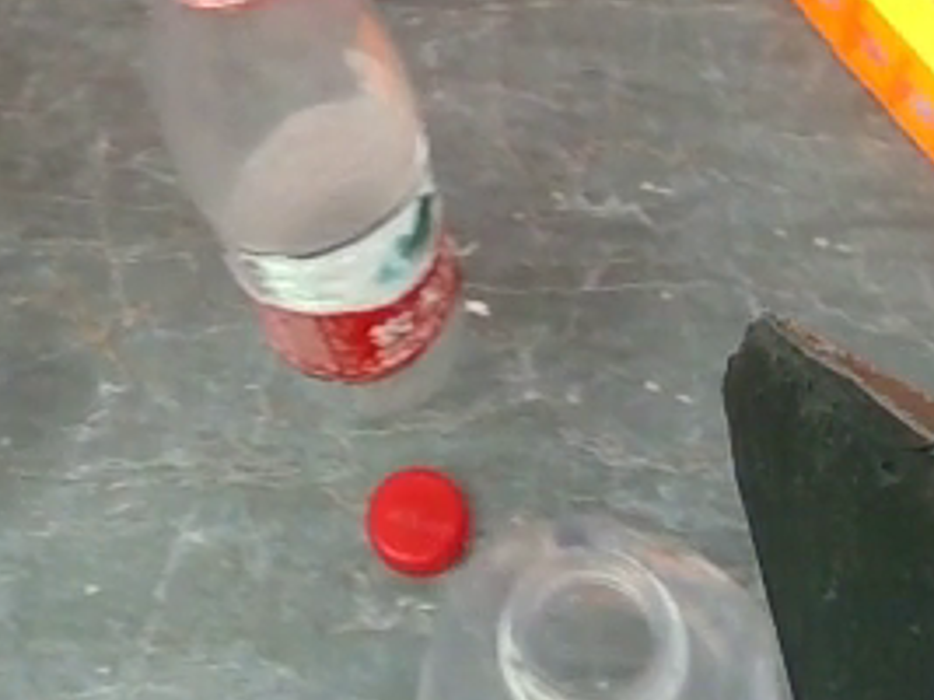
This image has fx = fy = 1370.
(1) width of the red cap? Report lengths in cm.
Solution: 3.1 centimetres
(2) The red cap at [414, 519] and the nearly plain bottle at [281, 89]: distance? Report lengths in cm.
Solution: 17.5 centimetres
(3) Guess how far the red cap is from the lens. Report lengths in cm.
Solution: 42.0 centimetres
